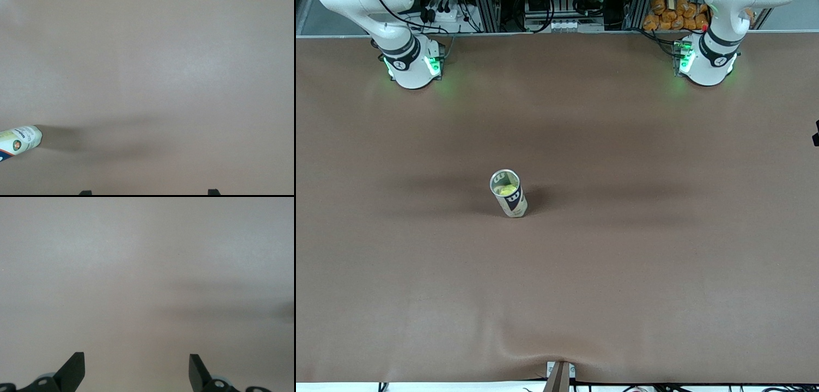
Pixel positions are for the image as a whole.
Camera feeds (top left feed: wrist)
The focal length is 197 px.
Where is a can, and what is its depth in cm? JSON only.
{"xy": [20, 139], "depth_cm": 52.3}
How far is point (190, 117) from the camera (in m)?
0.612
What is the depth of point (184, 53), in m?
0.581
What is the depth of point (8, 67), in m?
0.586
